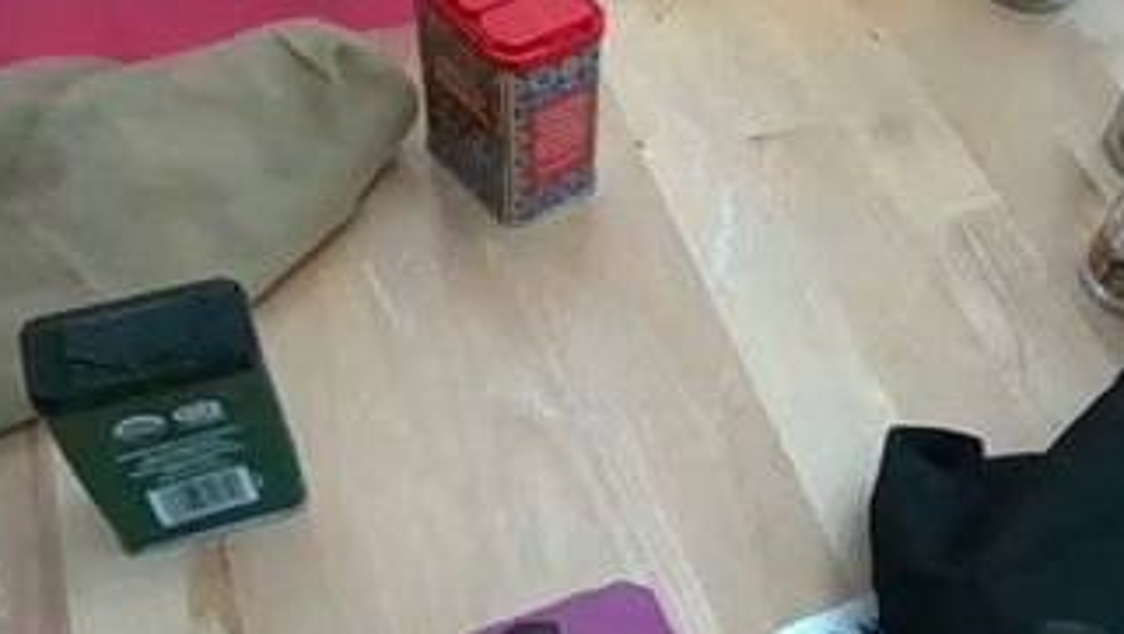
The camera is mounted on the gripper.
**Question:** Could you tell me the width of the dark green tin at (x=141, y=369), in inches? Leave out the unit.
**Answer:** 2.2

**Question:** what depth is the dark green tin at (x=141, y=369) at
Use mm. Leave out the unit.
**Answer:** 294

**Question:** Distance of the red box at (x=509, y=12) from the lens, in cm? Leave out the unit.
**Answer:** 38.6

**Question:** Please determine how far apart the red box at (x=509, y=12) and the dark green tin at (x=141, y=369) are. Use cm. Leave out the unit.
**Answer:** 17.8

